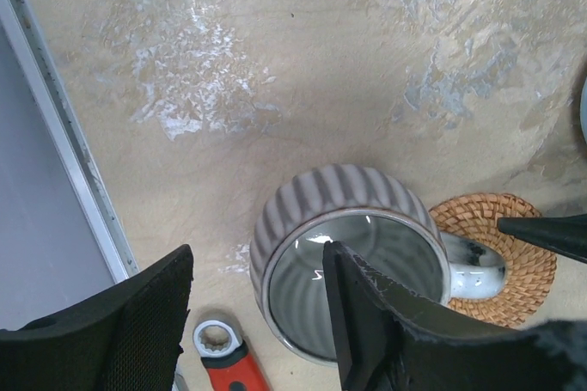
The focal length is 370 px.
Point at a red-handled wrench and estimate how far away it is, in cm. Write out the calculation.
Position in the image: (228, 361)
Endpoints: (207, 370), (247, 349)
Apparent size = √((247 − 207)² + (370 − 349)²) = 45 px
Physical size ≈ 3.2 cm
Distance from the camera = focal length × physical size / apparent size = 370 × 3.2 / 45 = 26.3 cm
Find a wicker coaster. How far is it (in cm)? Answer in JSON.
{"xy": [466, 215], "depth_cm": 23.4}
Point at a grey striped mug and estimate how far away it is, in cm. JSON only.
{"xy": [345, 204], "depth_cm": 15.9}
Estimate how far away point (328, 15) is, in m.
0.21
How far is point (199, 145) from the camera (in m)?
0.23
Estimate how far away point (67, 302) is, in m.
0.25
